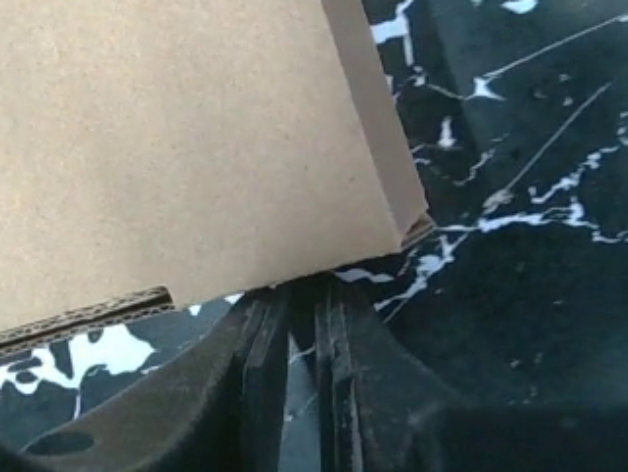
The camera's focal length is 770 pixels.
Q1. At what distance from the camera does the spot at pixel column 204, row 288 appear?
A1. roughly 129 mm

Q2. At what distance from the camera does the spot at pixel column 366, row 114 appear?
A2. roughly 120 mm

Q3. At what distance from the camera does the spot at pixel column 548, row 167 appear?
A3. roughly 136 mm

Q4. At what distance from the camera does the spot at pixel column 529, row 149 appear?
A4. roughly 136 mm

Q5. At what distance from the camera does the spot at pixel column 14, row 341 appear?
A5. roughly 150 mm

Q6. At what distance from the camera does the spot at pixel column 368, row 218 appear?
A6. roughly 119 mm

